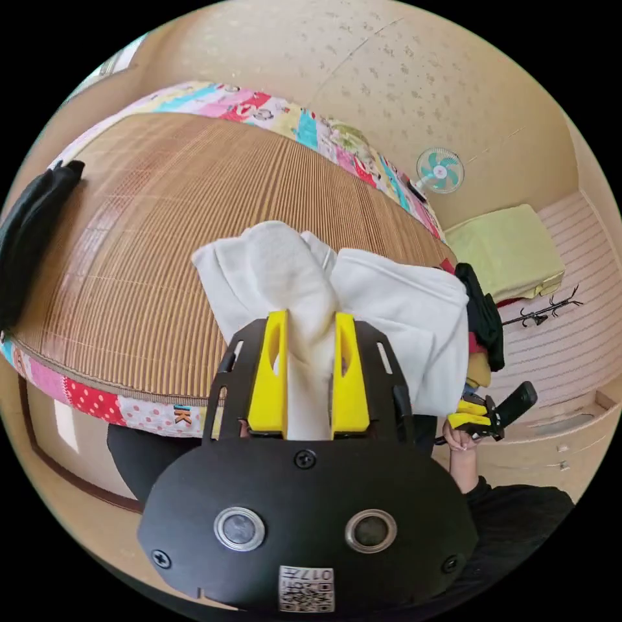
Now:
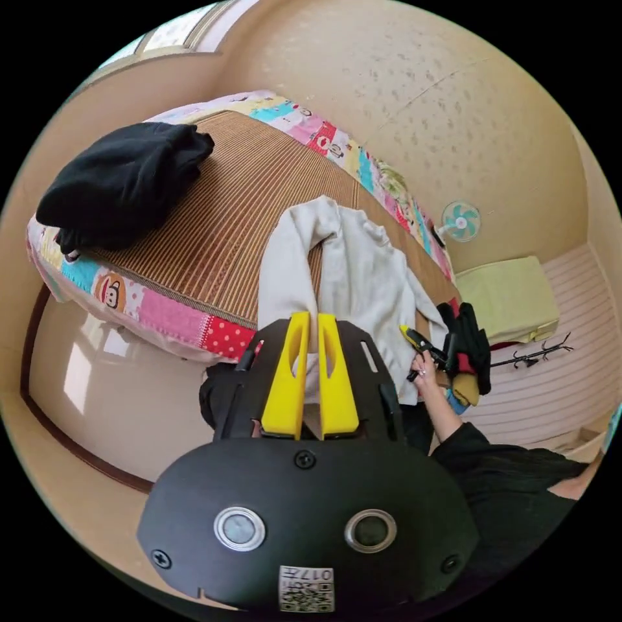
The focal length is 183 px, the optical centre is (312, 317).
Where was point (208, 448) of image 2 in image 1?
on the gripper
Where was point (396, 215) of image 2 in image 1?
[355, 170]
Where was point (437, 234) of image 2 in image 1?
[415, 188]
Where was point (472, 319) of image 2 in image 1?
[474, 286]
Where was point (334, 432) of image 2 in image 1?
on the gripper
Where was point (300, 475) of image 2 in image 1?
on the gripper
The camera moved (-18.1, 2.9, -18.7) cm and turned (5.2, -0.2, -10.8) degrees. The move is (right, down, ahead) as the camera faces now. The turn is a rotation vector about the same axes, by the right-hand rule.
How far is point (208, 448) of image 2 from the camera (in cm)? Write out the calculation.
In image 1: it moves with the camera, so can't triangulate
Estimated depth ≈ 4.6 cm
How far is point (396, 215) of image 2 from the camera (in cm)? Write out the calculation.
In image 1: (355, 170)
Lens distortion: too large to triangulate
Estimated depth ≈ 93.6 cm
